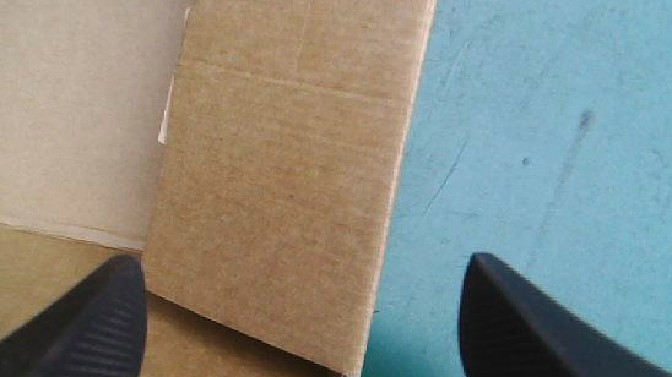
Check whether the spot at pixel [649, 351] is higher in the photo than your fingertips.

No.

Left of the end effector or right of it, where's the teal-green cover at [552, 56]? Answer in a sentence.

With the gripper as reference, the teal-green cover at [552, 56] sits to the right.

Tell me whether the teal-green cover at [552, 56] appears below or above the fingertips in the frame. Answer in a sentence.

The teal-green cover at [552, 56] appears above the fingertips in the frame.

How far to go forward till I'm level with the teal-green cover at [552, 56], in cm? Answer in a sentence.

Along the gripper's pointing direction, the teal-green cover at [552, 56] lies ahead of the fingertips by 20.5cm.

